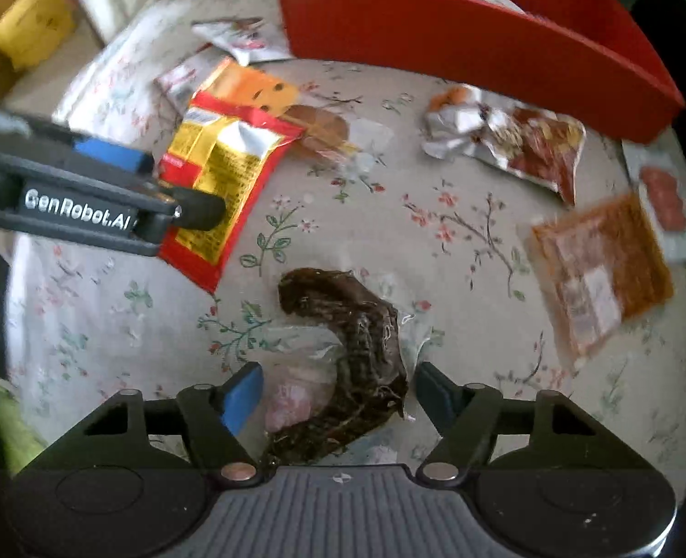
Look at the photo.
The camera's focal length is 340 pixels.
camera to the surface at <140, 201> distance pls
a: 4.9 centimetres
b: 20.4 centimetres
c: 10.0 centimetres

c

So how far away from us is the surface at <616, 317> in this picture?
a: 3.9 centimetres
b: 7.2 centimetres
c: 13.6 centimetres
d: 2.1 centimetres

c

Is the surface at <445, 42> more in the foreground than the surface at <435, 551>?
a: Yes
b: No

b

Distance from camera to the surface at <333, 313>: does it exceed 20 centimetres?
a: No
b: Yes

a

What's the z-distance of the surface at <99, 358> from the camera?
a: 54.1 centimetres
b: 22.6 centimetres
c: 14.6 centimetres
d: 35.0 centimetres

c

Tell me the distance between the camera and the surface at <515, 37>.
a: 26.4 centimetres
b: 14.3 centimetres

b

